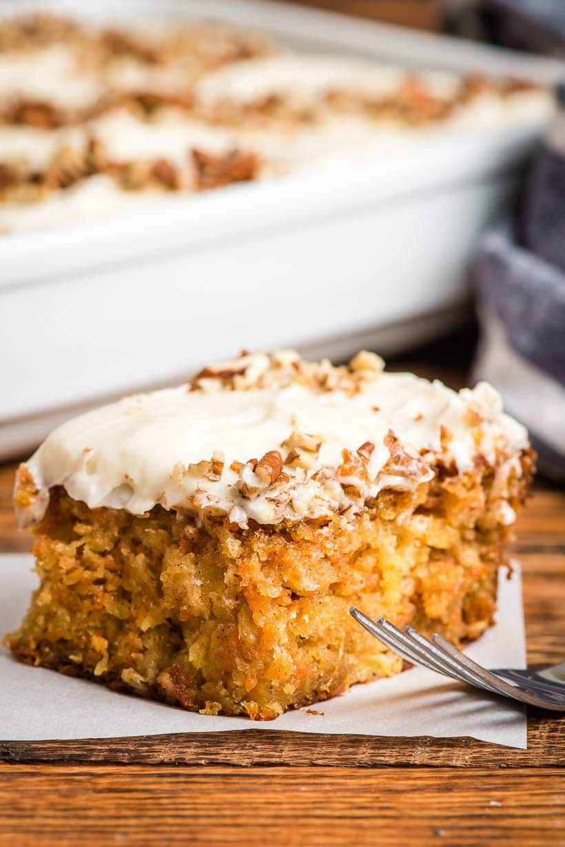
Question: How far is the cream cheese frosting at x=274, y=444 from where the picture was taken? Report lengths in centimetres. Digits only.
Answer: 35

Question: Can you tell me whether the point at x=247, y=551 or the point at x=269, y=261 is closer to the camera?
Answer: point at x=247, y=551

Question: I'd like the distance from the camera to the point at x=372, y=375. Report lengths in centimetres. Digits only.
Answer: 38

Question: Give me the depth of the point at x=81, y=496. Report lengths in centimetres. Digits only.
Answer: 35

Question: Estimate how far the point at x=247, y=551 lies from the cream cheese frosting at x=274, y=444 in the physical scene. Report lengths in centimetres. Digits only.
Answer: 2

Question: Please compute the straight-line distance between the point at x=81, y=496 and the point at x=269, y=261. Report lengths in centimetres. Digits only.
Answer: 17

